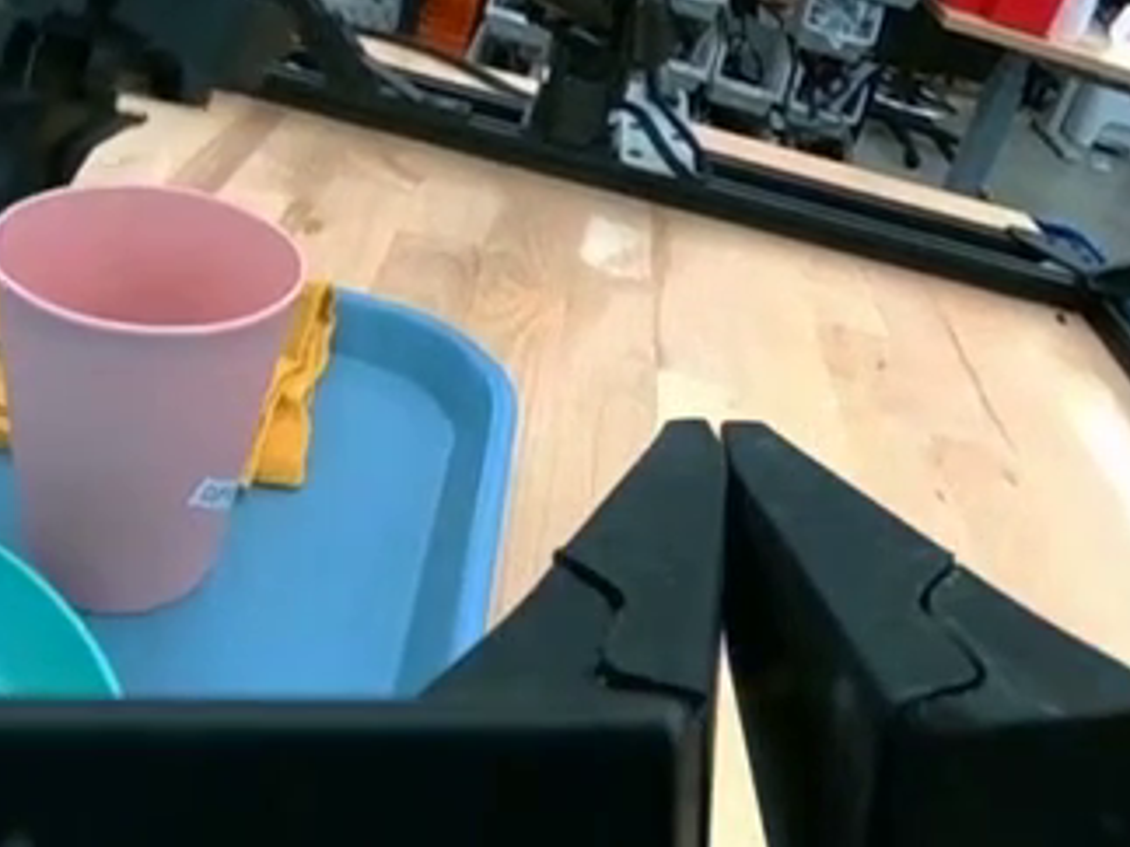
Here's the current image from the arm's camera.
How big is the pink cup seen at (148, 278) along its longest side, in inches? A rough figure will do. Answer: 5 in
